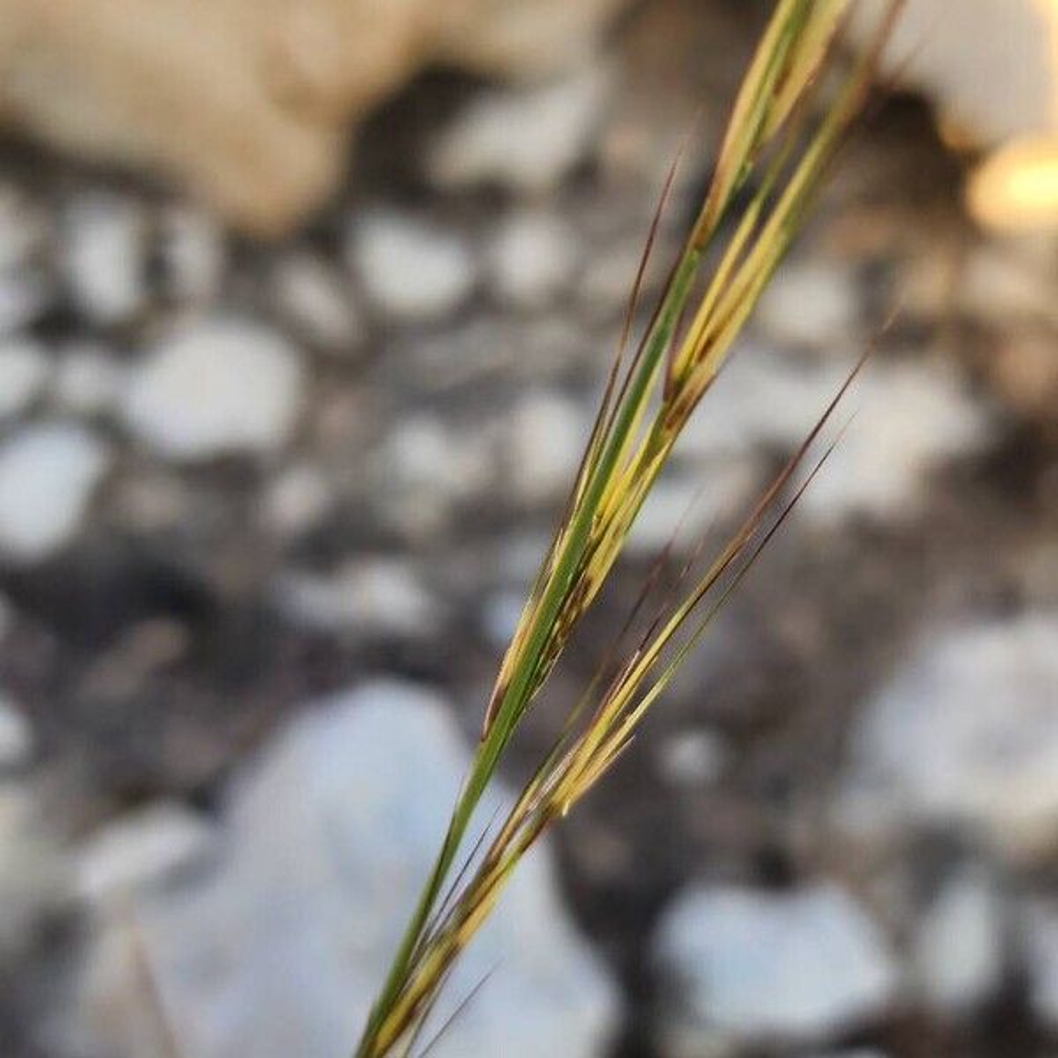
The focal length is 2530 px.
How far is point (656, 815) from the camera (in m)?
0.45
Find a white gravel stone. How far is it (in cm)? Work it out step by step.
Pixel: (767, 968)
Endpoints: (662, 979), (889, 956)
Span in pixels = sqrt((889 - 662)^2 + (979 - 956)^2) = 228 px
Real span ≈ 3.9 cm
Depth = focal length * real span / span in pixels = 2530 * 3.9 / 228 = 43.3 cm
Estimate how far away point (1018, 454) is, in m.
0.48
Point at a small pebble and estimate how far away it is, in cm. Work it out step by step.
Pixel: (411, 267)
Endpoints: (353, 231), (466, 298)
Span in pixels = sqrt((466 - 353)^2 + (298 - 231)^2) = 131 px
Real span ≈ 2.6 cm
Depth = focal length * real span / span in pixels = 2530 * 2.6 / 131 = 50.2 cm
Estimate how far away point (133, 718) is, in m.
0.46
